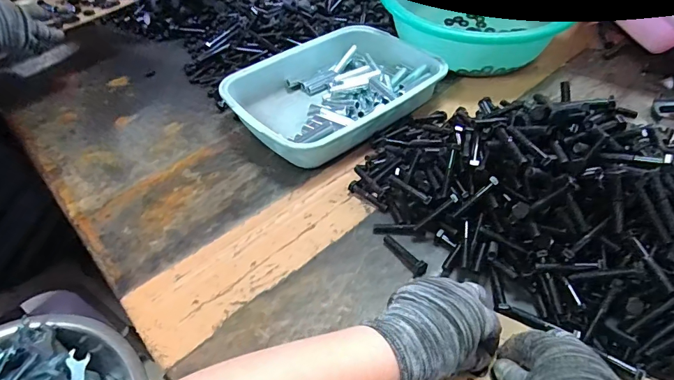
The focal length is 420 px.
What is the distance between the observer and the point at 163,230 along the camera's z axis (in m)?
0.524

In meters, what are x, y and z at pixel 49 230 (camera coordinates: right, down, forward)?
(-0.518, 0.074, 0.758)

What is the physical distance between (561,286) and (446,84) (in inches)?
17.29

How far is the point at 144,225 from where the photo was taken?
0.536 meters

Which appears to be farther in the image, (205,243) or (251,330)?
(205,243)

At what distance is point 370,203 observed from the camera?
53.5cm

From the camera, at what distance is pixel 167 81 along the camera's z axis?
821 mm

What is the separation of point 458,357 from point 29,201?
737 millimetres

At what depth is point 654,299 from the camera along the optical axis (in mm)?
375

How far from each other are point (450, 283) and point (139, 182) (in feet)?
1.513

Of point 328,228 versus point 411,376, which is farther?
point 328,228

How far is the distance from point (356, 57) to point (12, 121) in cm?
61.5

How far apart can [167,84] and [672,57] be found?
886mm

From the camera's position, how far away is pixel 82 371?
57.1 cm

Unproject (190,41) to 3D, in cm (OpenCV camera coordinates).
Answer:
(-32.5, -32.8, 93.0)

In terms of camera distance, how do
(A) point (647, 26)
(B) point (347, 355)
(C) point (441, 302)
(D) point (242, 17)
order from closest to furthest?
(B) point (347, 355) → (C) point (441, 302) → (A) point (647, 26) → (D) point (242, 17)

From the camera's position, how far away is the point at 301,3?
2.996 ft

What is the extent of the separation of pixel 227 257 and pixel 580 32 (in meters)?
0.839

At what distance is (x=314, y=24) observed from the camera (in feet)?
2.693

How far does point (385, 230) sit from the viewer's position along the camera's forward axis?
49.8cm

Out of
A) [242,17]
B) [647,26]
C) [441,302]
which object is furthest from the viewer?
[242,17]

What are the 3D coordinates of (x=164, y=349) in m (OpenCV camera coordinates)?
(-0.170, 0.157, 0.415)
